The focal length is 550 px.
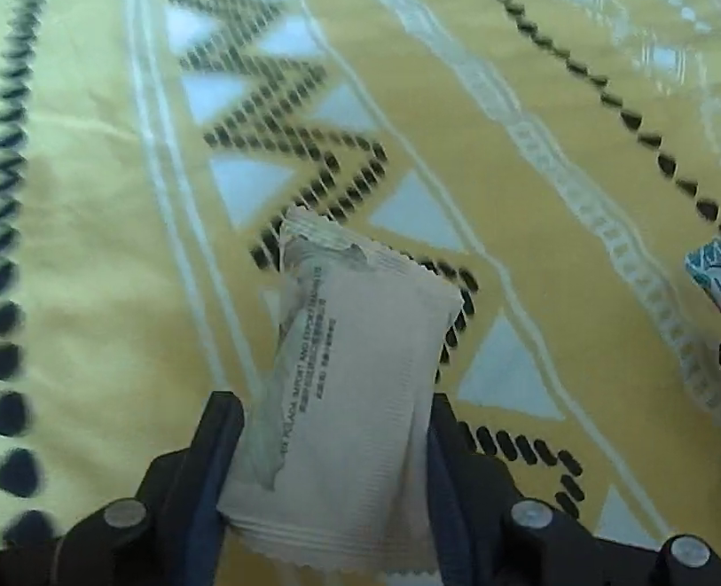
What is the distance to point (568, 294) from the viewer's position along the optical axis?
0.201 meters

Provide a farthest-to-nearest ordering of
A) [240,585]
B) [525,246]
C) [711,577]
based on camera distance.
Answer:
[525,246] > [240,585] > [711,577]

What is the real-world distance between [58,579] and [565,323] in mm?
180

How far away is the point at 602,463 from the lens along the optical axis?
16.0 cm

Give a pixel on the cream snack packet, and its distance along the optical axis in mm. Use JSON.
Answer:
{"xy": [355, 391], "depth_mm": 103}

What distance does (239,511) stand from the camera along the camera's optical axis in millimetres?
94

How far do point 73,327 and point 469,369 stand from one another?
13.0 centimetres

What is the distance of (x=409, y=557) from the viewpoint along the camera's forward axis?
0.315ft

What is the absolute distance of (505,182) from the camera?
233mm

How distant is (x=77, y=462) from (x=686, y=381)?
0.706ft

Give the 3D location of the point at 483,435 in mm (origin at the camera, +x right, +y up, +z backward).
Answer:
(39, -44, -162)

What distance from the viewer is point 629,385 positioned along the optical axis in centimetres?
18.1

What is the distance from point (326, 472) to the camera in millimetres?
99

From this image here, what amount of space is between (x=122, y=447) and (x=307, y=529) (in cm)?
7.3

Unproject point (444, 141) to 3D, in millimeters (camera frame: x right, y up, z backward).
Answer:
(40, 70, -244)

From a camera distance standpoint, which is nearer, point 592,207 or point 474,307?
point 474,307

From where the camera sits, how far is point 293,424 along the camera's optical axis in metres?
0.101

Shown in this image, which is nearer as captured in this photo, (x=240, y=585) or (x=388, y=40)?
(x=240, y=585)
